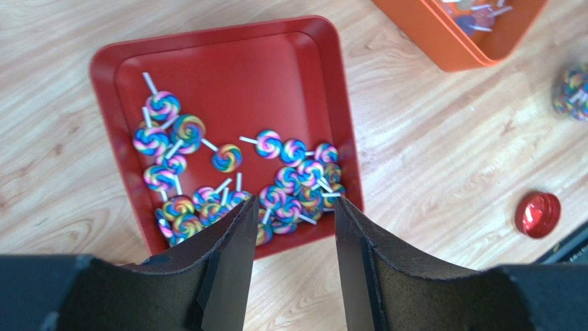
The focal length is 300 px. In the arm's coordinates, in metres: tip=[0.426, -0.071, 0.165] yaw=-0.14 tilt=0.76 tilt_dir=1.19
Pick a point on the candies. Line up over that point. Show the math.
Candies: at (227, 156)
Where the gripper would land: (263, 165)
Error right in the image ≈ -0.036 m
Error up in the image ≈ 0.010 m
Image right, in the arm's axes = (cos(yaw), sin(yaw)) = (cos(-0.14), sin(-0.14)) = (0.990, -0.140)
Image up, in the arm's axes = (-sin(yaw), cos(yaw)) = (0.140, 0.990)
Move = error right × image right + error up × image up = -0.036 × (0.990, -0.140) + 0.010 × (0.140, 0.990) = (-0.034, 0.015) m
New position = tip + move = (0.426, -0.071) + (-0.034, 0.015) = (0.392, -0.056) m
Length of the move = √((-0.034)² + 0.015²) = 0.037 m
Lined up before moving (within 0.02 m)? 0.037 ≥ 0.02, so no
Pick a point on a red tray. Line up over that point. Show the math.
Red tray: at (227, 62)
Where the gripper would land: (263, 165)
Error right in the image ≈ -0.034 m
Error up in the image ≈ 0.097 m
Image right, in the arm's axes = (cos(yaw), sin(yaw)) = (cos(-0.14), sin(-0.14)) = (0.990, -0.140)
Image up, in the arm's axes = (-sin(yaw), cos(yaw)) = (0.140, 0.990)
Move = error right × image right + error up × image up = -0.034 × (0.990, -0.140) + 0.097 × (0.140, 0.990) = (-0.020, 0.101) m
New position = tip + move = (0.426, -0.071) + (-0.020, 0.101) = (0.406, 0.030) m
Length of the move = √((-0.020)² + 0.101²) = 0.103 m
Lined up before moving (within 0.02 m)? 0.103 ≥ 0.02, so no
